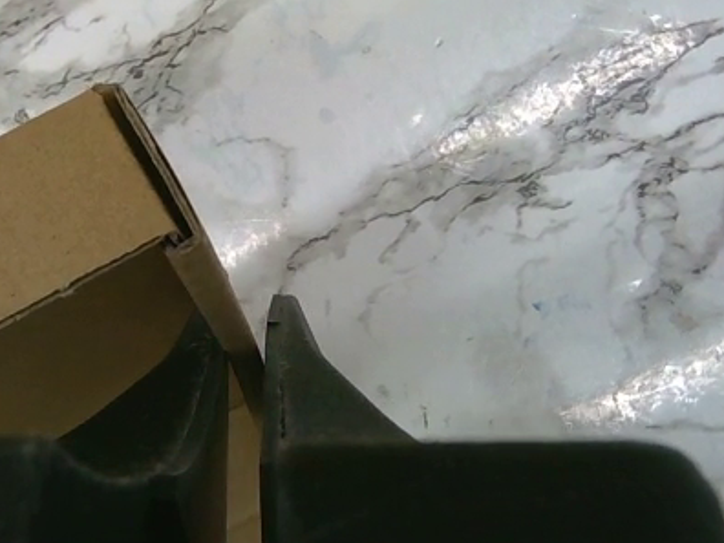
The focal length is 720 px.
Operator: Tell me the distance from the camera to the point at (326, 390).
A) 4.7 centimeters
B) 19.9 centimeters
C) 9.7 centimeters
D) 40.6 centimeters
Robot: C)
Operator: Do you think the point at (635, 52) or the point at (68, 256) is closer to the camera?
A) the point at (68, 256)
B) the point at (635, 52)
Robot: A)
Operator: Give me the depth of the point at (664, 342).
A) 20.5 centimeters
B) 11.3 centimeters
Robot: A)
